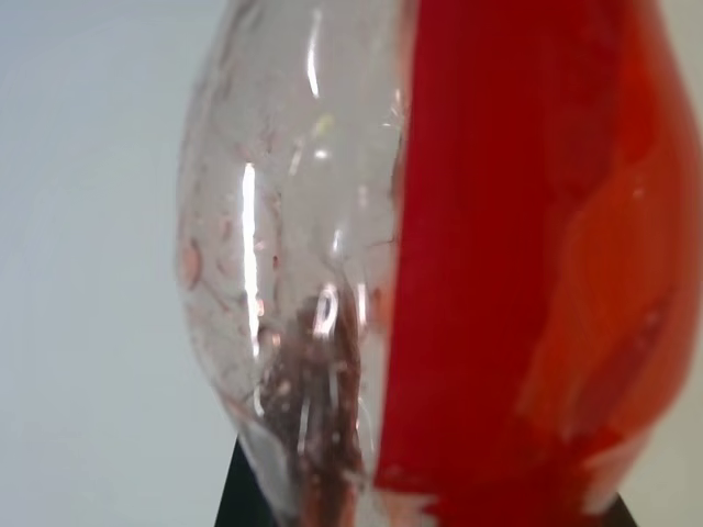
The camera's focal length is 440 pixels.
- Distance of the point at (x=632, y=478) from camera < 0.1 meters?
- no
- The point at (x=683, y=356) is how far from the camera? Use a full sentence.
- From the lens, the point at (x=683, y=356) is about 0.225 meters away.
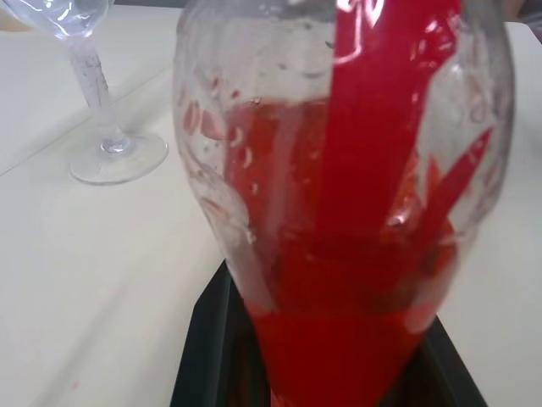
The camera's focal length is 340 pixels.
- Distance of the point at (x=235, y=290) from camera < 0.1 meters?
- yes
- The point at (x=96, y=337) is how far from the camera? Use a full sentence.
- From the lens, the point at (x=96, y=337) is about 0.155 meters away.
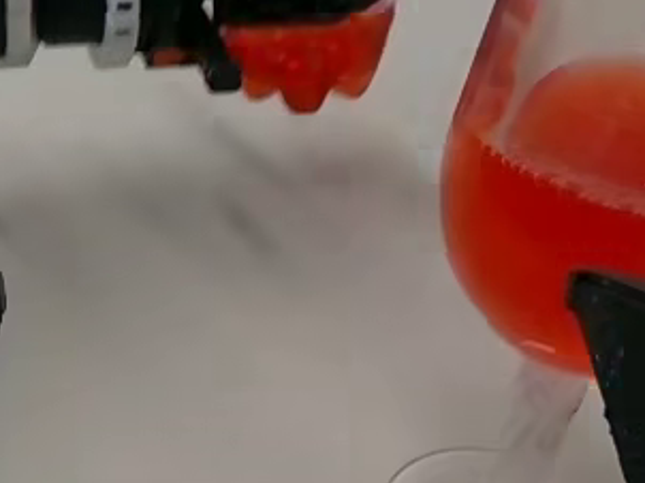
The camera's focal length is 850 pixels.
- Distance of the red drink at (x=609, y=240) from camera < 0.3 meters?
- yes
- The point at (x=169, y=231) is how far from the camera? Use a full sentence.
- From the lens, the point at (x=169, y=231) is about 0.355 meters away.
